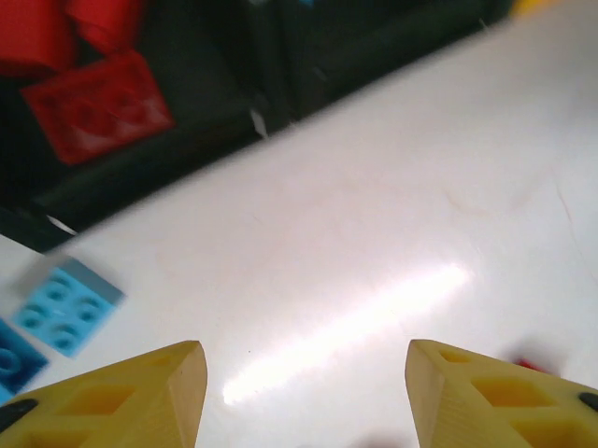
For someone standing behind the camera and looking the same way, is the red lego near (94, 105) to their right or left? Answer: left
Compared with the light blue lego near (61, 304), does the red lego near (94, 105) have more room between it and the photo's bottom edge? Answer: yes
